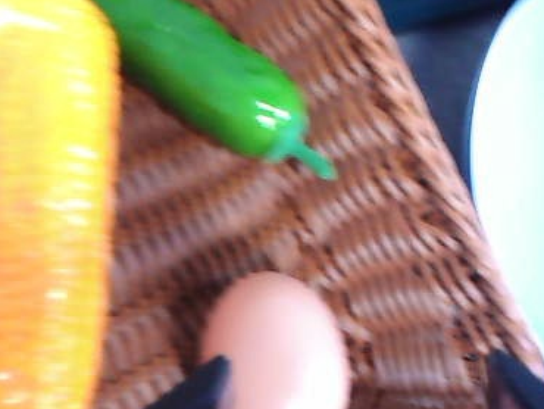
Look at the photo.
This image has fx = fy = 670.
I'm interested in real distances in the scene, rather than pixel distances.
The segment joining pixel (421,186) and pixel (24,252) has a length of five inches.
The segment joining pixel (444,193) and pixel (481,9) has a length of six inches.
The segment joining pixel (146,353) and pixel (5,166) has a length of three inches.
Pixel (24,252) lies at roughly seven inches from the camera.
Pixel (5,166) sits seven inches from the camera.
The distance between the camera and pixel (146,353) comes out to nine inches.
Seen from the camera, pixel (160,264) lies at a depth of nine inches.
